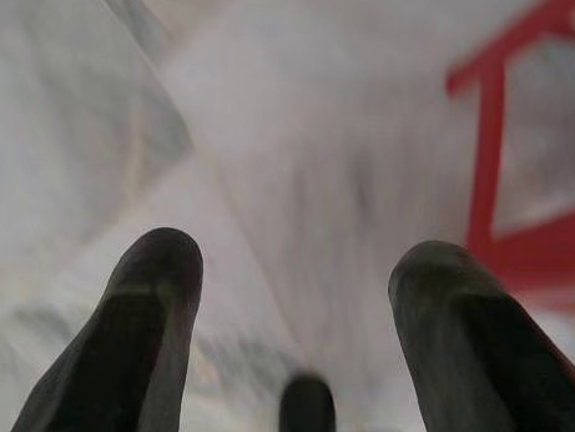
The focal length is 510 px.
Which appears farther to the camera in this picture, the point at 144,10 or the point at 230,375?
the point at 144,10

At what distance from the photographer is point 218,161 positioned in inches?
26.56

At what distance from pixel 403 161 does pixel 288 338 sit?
0.279m

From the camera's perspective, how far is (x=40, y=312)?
2.085 feet

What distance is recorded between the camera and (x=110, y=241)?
2.143 ft

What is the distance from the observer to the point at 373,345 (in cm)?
64.1

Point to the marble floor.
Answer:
[9,131]

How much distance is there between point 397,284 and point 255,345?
21.88 inches

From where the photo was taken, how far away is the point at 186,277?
0.303 feet

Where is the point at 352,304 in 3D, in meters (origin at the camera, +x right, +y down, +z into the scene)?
(0.084, 0.115, 0.649)

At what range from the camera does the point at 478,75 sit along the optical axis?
63.6cm

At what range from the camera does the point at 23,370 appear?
624 millimetres

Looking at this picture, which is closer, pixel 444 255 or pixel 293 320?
pixel 444 255

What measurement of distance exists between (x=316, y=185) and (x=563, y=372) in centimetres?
61.2

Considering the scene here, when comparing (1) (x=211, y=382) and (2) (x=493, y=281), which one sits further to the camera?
(1) (x=211, y=382)

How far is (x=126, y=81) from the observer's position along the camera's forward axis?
2.281 ft

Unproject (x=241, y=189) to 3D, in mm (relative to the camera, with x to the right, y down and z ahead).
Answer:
(-61, -34, 669)

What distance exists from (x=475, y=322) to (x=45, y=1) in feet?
2.825
